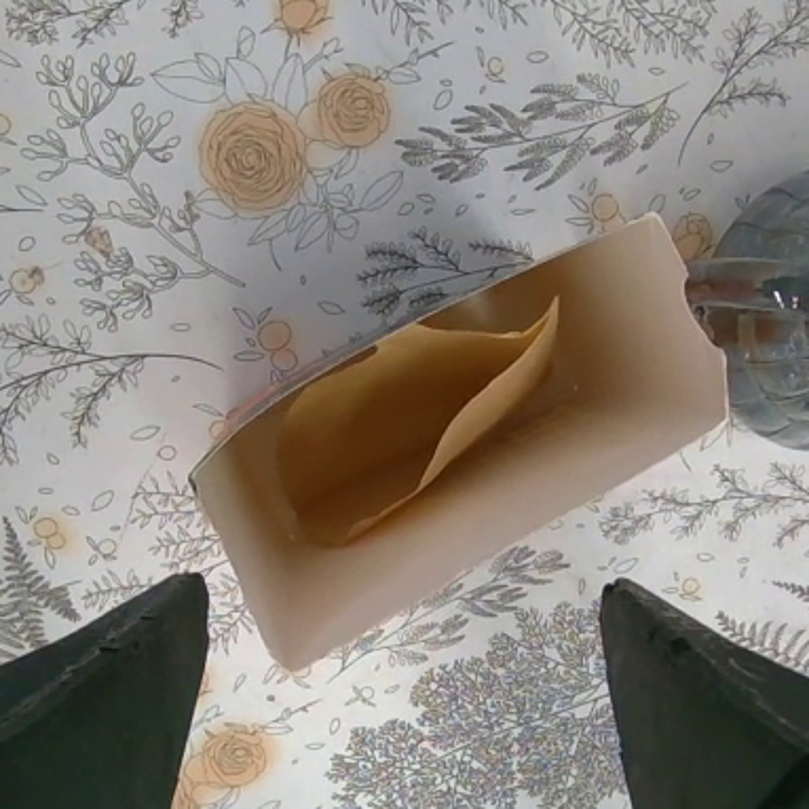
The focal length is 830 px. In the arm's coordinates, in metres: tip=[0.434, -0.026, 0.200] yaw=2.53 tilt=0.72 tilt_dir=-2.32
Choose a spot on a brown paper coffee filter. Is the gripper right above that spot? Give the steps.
Brown paper coffee filter: pixel (372, 429)
Spot straight below the gripper: (349, 472)
Error right in the picture ≈ 0.008 m
Error up in the picture ≈ 0.018 m
Picture right, in the arm's axes = (cos(yaw), sin(yaw)) = (cos(2.53), sin(2.53)) = (-0.819, 0.574)
Picture up, in the arm's axes = (-sin(yaw), cos(yaw)) = (-0.574, -0.819)
Move = error right * picture right + error up * picture up = 0.008 * (-0.819, 0.574) + 0.018 * (-0.574, -0.819) = (-0.017, -0.010) m
Target = tip + move = (0.434, -0.026) + (-0.017, -0.010) = (0.417, -0.036) m
Distance to move = sqrt((-0.017)^2 + (-0.010)^2) = 0.01972 m
Lined up (within 0.02 m)? 0.01972 < 0.02, so yes
